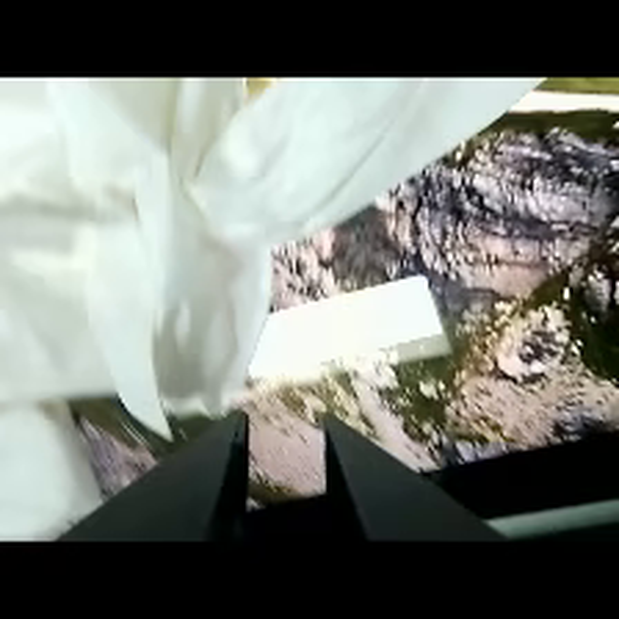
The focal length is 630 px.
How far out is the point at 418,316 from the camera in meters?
0.40

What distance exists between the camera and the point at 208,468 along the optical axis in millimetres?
158

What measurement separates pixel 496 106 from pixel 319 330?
17.0 centimetres

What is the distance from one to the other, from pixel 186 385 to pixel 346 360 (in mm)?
123

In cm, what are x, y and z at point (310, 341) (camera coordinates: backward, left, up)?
(-42.9, -2.8, 0.2)

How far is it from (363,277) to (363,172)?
2.56 inches

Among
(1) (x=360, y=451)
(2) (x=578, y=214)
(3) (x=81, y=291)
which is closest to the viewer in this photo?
(1) (x=360, y=451)

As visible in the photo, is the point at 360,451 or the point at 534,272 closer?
the point at 360,451

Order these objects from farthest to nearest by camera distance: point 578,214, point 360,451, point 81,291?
point 81,291
point 578,214
point 360,451

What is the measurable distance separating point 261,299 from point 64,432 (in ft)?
0.72

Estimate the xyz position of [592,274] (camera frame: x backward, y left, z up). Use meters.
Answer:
(-0.353, -0.180, 0.038)

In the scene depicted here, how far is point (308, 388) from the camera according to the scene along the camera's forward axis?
1.437ft

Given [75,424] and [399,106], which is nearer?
[399,106]

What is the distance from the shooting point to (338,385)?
42.9 centimetres

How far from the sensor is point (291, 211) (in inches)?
15.86

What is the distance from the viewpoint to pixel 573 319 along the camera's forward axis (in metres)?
0.36

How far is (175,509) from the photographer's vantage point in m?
0.14

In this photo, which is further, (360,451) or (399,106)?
(399,106)

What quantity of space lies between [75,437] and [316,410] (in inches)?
8.52

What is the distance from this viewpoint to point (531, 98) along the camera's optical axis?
0.34m

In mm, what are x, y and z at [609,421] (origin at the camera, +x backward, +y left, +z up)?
(-366, -196, -45)

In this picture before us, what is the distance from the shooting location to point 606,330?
0.36 m

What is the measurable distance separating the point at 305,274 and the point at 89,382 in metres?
0.20
